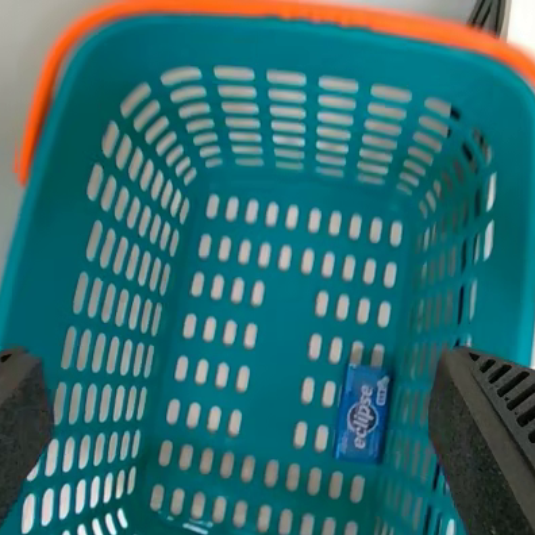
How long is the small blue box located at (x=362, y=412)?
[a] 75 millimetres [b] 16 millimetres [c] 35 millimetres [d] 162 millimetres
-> [a]
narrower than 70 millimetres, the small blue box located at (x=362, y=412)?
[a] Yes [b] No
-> [a]
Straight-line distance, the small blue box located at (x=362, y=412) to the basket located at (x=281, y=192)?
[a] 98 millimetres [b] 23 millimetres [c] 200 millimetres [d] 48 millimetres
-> [c]
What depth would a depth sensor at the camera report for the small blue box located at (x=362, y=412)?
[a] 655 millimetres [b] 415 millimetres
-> [b]
